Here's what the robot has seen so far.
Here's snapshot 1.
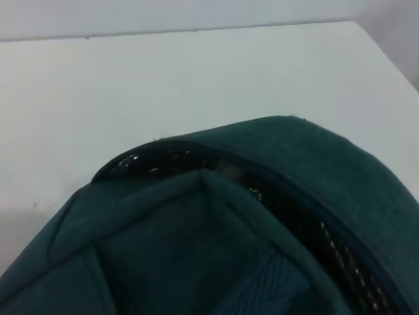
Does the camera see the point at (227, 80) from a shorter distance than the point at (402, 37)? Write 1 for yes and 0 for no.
1

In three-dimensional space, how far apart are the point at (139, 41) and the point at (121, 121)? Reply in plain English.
Roughly 10.2cm in a straight line.

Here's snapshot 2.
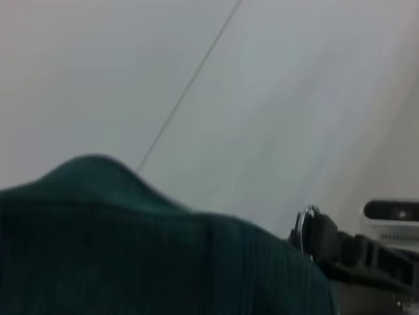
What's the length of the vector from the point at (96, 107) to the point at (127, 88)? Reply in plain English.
My estimate is 4.5cm.

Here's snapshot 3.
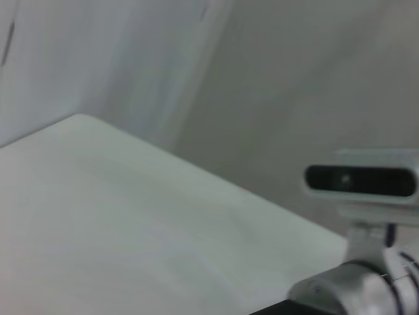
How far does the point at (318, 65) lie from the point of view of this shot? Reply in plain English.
Roughly 153.0cm from the viewpoint.

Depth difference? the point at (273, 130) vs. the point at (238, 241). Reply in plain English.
About 95.4cm further away.

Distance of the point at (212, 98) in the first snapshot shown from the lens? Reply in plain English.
It's roughly 50.6cm from the lens.

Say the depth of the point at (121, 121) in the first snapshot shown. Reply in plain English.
Roughly 41.9cm.

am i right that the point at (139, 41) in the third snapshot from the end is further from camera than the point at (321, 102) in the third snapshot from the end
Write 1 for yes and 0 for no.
0

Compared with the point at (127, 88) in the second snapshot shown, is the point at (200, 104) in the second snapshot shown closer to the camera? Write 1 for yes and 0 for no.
0

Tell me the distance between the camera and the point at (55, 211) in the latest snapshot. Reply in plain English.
54.8cm, roughly.

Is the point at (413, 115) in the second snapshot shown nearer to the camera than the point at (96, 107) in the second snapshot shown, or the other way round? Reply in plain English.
Going with the point at (96, 107) in the second snapshot shown.

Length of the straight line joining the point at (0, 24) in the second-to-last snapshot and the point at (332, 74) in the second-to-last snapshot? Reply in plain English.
That's roughly 72.6cm.

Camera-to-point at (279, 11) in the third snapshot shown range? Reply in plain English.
Depth: 149.2cm.

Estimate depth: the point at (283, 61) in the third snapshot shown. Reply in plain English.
I'd estimate 153.4cm.

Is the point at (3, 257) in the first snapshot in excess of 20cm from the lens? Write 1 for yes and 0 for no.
1

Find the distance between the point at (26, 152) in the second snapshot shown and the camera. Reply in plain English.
Roughly 52.7cm from the viewpoint.

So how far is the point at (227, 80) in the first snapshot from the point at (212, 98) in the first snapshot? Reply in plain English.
Looks like 4.0cm.

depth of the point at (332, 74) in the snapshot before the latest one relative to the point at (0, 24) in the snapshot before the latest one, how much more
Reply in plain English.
by 61.0cm

